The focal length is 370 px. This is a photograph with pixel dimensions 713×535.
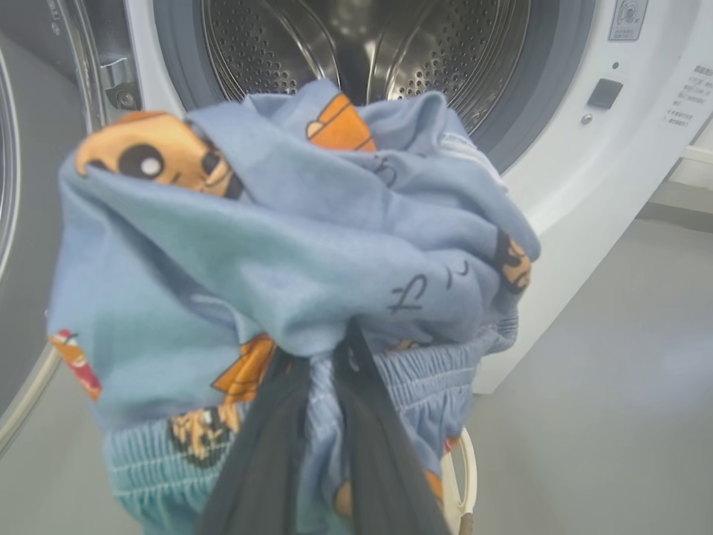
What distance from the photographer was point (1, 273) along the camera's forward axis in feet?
0.550

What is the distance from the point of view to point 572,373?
69.8 cm

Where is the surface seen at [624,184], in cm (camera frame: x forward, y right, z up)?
(34.9, 25.2, 7.8)

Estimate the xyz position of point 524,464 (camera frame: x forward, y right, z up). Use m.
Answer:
(0.546, 0.246, -0.289)

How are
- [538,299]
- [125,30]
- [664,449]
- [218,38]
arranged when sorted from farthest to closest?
[664,449], [538,299], [218,38], [125,30]

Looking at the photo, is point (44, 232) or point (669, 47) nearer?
point (44, 232)

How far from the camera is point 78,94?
14.8cm

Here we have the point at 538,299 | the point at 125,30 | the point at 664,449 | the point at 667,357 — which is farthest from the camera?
the point at 667,357

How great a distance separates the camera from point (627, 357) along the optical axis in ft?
2.495

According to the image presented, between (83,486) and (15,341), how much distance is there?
1.242ft

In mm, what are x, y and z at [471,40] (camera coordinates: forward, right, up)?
(345, 111, 218)

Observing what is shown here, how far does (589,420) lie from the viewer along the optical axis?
0.626 metres

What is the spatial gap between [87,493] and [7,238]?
0.408 metres

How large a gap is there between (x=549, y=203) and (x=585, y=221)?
0.043 metres

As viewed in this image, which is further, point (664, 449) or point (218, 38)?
point (664, 449)

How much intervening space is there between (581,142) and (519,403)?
45.3 cm

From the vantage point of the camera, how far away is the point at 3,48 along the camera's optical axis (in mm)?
132

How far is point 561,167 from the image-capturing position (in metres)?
0.352

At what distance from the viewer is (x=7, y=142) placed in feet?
0.506

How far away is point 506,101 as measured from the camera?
1.092ft

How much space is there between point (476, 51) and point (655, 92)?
0.153 m

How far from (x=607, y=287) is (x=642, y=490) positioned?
0.522m

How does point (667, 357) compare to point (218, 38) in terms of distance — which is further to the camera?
point (667, 357)
